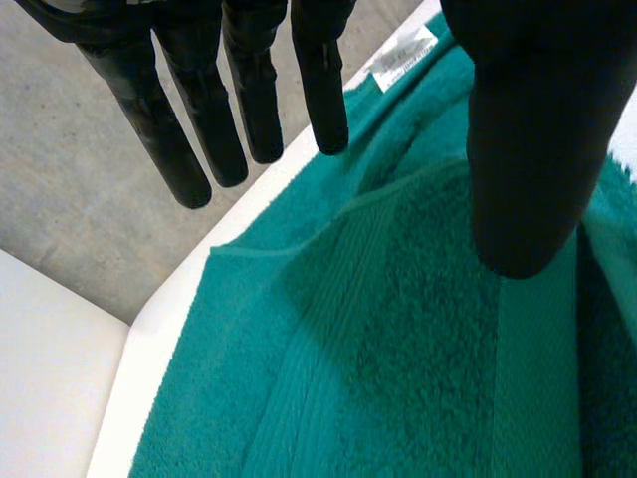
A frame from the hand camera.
> Does the gap between the lens and point (169, 217) exceed 30 cm? Write 1 for yes and 0 for no.
1
> I want to know how far point (33, 27) is from the camera.
42.7 cm
> how far point (389, 17) from point (169, 217)
40.6 cm
> how far away is point (139, 281) from point (16, 217)
16.5 cm
> What's the range from the camera to point (94, 416)?
37.5 cm
> From where this photo was taken, how far away is point (389, 17)?
53.0 cm
> From where this photo was taken, how far away is point (139, 281)?
54.8 cm
> From the camera, how far is point (187, 282)?
47.0 cm
